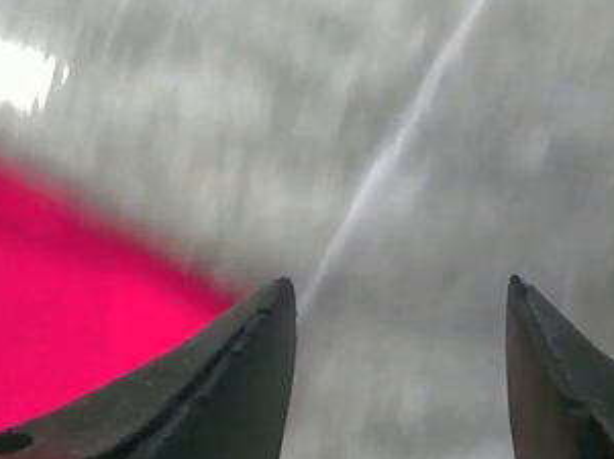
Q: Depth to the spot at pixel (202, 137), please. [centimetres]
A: 20.6 cm
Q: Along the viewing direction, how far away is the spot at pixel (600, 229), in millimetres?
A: 224 mm
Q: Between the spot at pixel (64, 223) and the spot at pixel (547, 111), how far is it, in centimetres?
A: 12.9 cm
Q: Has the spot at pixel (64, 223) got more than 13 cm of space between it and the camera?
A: Yes
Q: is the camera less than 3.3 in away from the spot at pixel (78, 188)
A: No
